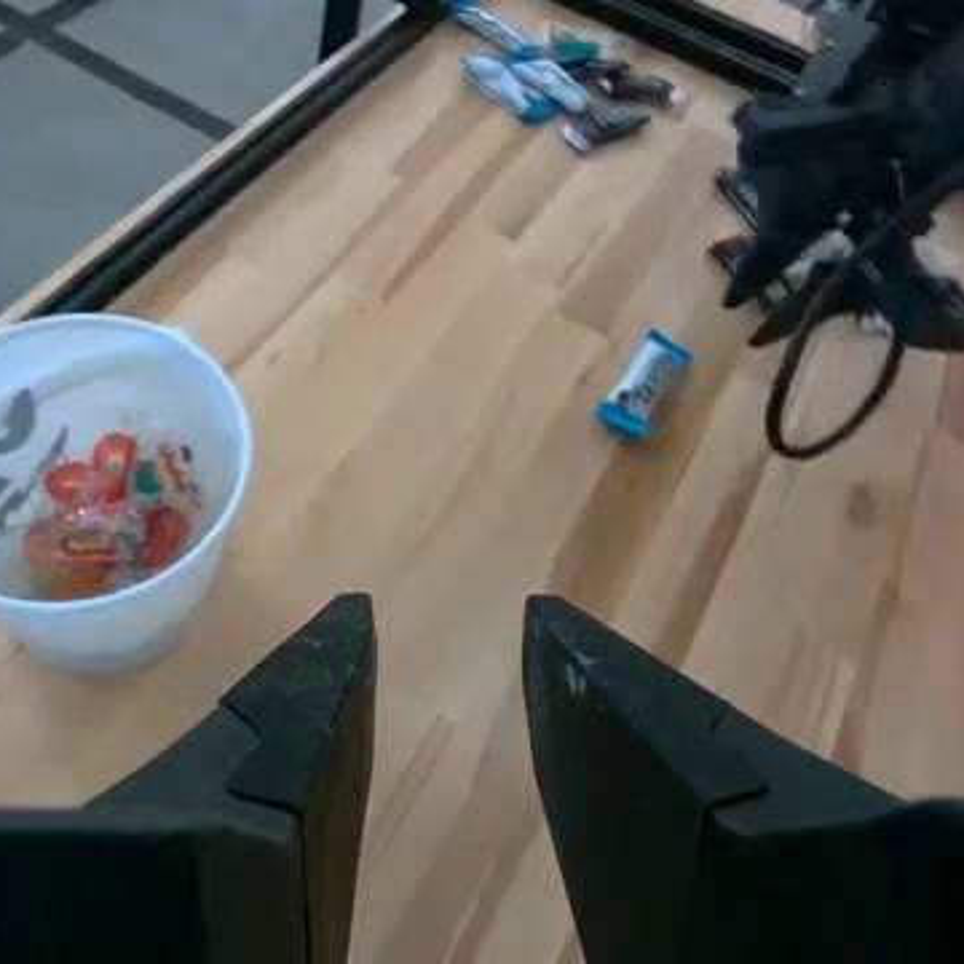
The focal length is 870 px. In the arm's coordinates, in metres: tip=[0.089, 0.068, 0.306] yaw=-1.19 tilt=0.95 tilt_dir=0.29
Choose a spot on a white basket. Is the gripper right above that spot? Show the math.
White basket: at (78, 376)
Spot straight below the gripper: (307, 950)
Gap right in the image: about -0.128 m
Gap up in the image: about 0.235 m
Image right, in the arm's axes = (cos(yaw), sin(yaw)) = (cos(-1.19), sin(-1.19)) = (0.372, -0.928)
Image up, in the arm's axes = (-sin(yaw), cos(yaw)) = (0.928, 0.372)
Move = gap right * image right + gap up * image up = -0.128 * (0.372, -0.928) + 0.235 * (0.928, 0.372) = (0.170, 0.206) m
Goal = tip + move = (0.089, 0.068) + (0.170, 0.206) = (0.259, 0.274) m
Distance to move = sqrt(0.170^2 + 0.206^2) = 0.267 m
Lined up (within 0.02 m)? 0.267 >= 0.02, so no
